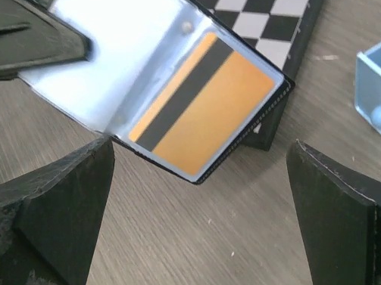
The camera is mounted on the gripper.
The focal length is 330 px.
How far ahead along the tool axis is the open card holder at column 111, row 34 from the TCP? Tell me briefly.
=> 6.7 cm forward.
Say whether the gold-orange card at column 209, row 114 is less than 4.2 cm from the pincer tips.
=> No
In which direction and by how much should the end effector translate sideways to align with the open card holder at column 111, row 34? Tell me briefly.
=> From here, 5.0 cm left.
